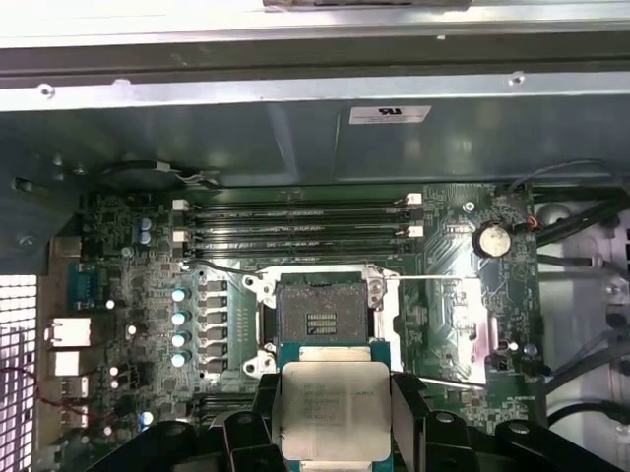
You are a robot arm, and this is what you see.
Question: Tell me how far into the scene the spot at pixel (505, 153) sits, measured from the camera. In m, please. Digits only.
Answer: 0.20

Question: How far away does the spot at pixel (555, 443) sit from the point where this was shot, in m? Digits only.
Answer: 0.10

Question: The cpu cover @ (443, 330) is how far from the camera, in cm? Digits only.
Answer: 25

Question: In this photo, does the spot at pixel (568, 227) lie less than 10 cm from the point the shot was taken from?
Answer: no

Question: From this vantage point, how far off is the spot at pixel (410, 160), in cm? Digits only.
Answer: 22

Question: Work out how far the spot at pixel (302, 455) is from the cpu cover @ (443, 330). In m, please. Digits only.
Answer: 0.14

